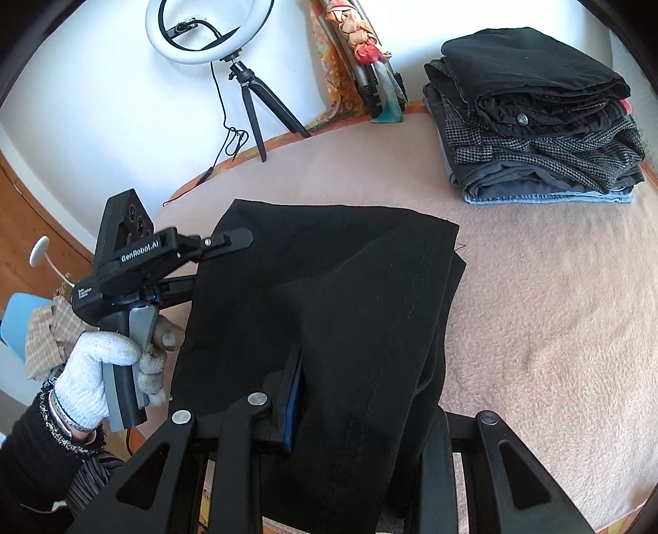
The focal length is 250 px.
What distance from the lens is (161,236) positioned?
0.433 feet

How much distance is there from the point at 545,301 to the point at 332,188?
245mm

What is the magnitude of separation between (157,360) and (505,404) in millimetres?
247

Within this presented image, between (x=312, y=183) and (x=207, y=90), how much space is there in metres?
0.407

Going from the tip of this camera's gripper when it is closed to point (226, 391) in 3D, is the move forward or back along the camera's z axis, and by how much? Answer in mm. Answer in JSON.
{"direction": "forward", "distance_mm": 38}

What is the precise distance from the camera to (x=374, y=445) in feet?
0.219

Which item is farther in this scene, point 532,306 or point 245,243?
point 245,243

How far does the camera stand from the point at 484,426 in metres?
0.060

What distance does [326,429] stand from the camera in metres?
0.075

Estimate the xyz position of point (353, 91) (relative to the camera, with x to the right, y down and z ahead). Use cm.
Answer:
(3.7, -34.5, 35.2)

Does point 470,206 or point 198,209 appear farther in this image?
point 198,209

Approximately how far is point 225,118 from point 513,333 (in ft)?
2.115

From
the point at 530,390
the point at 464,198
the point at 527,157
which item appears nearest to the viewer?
the point at 530,390

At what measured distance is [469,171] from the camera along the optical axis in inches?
6.43

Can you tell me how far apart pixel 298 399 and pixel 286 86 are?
534 mm

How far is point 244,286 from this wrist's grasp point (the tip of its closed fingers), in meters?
0.114

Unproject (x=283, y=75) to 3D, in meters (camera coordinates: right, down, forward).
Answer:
(-0.096, -0.409, 0.360)

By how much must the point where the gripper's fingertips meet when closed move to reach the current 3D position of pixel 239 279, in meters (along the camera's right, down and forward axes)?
(-0.082, -0.042, 0.082)

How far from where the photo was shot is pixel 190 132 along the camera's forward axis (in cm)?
49.1

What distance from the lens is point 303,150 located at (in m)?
0.372

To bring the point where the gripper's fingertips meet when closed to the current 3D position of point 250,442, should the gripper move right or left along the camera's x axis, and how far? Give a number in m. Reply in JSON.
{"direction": "left", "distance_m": 0.024}

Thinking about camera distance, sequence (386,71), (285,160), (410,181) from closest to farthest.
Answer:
(410,181) → (386,71) → (285,160)

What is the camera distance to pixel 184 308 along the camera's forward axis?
26.3cm

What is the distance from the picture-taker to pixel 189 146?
1.754 feet

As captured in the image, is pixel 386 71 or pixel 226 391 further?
pixel 386 71

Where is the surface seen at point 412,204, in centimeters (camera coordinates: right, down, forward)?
(7.5, -7.5, 22.0)
